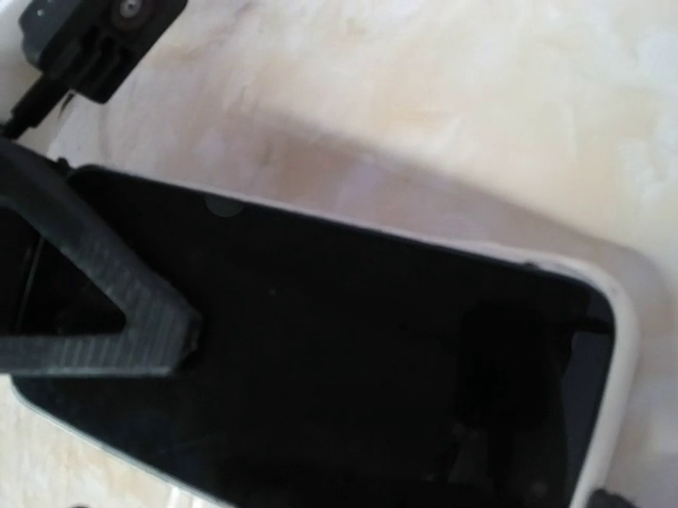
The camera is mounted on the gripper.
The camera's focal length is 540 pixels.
Input: Need the farther of the spot at pixel (436, 38) and the black phone at pixel (371, 370) from the camera.
Output: The spot at pixel (436, 38)
Input: From the camera, how far is the spot at pixel (357, 439) in millimetres?
Output: 108 mm
Input: Need depth of the spot at pixel (489, 201) from the camera. Give it in millimetres.
Output: 130 mm
Input: In the actual world, the spot at pixel (489, 201) is how far from the black phone at pixel (371, 370) in millimetres?
Output: 52 mm
Input: If I'm looking through this camera, how far away is the spot at pixel (307, 301) in millimetres?
Output: 117 mm
Input: Let me know the depth of the spot at pixel (189, 405). Give it in millimetres.
Output: 120 mm
Input: How far from the camera would you say the spot at pixel (394, 319) is in millimetres?
Output: 111 mm
Input: At what distance from the camera does the spot at pixel (540, 109) appear in millimetres?
Output: 125 mm
